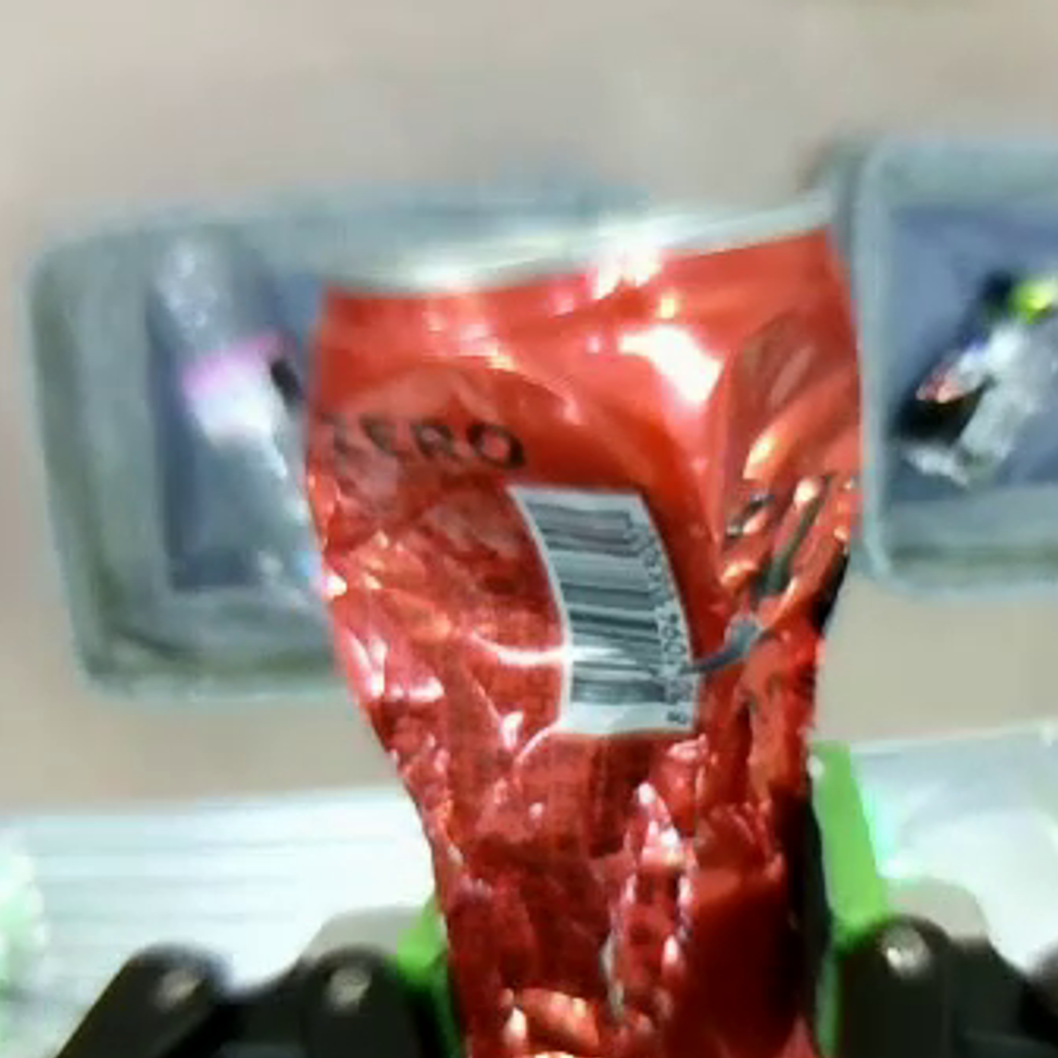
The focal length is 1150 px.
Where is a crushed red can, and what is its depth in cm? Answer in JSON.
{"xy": [580, 467], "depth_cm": 10.3}
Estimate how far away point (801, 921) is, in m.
0.122
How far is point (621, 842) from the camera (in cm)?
11.0
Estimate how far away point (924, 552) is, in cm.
59.5
